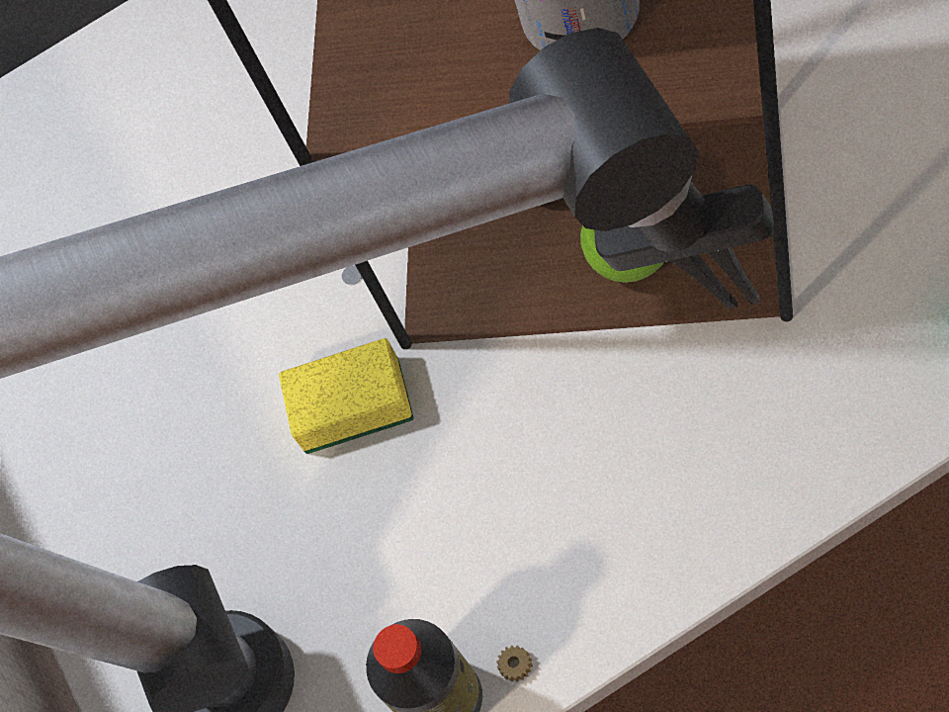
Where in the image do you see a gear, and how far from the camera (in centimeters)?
(516, 670), 120.3 centimeters

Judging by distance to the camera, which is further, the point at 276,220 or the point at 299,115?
the point at 299,115

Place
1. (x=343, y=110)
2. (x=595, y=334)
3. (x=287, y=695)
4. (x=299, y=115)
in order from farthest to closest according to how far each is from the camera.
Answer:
1. (x=299, y=115)
2. (x=595, y=334)
3. (x=287, y=695)
4. (x=343, y=110)

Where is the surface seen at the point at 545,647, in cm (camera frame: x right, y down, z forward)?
(5.2, 21.6, 121.6)

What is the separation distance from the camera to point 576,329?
132.1 centimetres

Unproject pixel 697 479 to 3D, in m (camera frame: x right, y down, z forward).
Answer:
(0.170, 0.094, 1.249)

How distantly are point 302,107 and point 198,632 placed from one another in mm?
550

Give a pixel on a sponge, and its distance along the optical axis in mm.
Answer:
(345, 396), 1298 mm

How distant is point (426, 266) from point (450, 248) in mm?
25

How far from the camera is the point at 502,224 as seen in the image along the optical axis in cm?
137.4

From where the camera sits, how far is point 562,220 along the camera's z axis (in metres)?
1.365

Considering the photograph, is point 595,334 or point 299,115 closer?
point 595,334

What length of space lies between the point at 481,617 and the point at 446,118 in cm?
38.4

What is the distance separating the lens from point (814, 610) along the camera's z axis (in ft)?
6.612

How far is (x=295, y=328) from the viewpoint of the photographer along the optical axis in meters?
1.380

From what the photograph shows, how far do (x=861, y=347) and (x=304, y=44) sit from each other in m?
0.588

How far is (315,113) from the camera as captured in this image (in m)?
1.117

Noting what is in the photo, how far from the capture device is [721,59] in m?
1.069

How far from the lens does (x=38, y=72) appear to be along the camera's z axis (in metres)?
1.562
